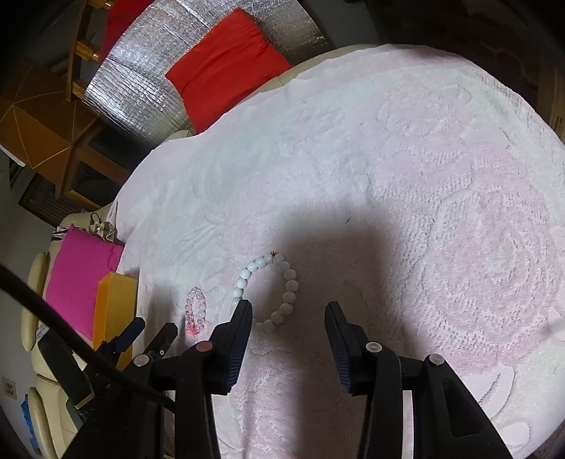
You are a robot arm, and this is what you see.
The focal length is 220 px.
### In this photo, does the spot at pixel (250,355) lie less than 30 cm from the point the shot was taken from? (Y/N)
Y

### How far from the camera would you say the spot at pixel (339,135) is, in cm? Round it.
20 cm

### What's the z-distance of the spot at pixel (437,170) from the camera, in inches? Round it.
5 in

